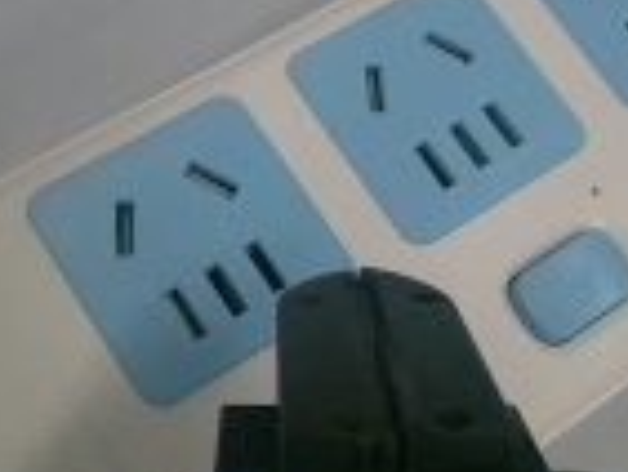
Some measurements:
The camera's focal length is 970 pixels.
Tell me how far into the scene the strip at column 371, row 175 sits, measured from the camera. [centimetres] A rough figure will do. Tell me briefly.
14 centimeters from the camera.
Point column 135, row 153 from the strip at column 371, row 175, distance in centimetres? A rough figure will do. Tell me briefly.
About 3 centimeters, straight-line.
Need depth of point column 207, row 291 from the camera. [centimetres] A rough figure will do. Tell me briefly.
Roughly 13 centimeters.
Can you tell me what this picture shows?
It shows a white power strip with light blue socket panels and a dark gripper in front of it.
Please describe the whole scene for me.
A white power strip runs diagonally across the view, with light blue square panels that have dark slots in them. A rounded blue button sits on the strip at the right, and a dark gripper reaches in from the bottom. The background at the upper left is plain grey.
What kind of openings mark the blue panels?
Dark, narrow rectangular slots
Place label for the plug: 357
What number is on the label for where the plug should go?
The label says 357.
